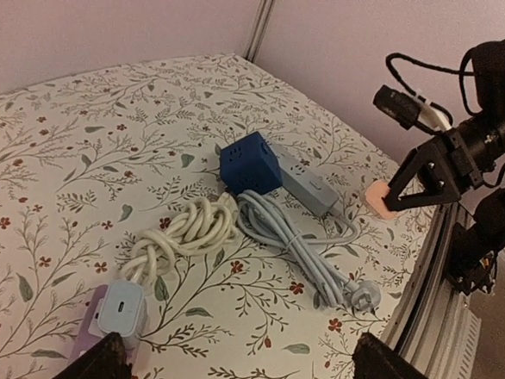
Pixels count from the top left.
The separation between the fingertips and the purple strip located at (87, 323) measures 6.9in.
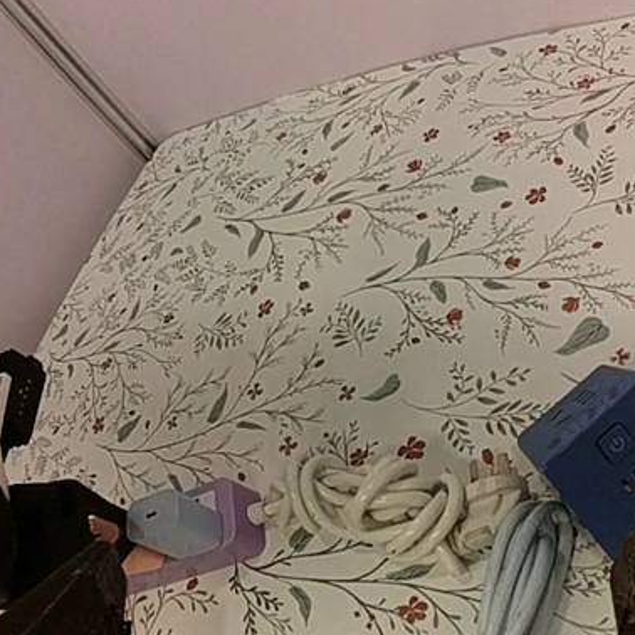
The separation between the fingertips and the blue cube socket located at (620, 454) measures 5.8in.
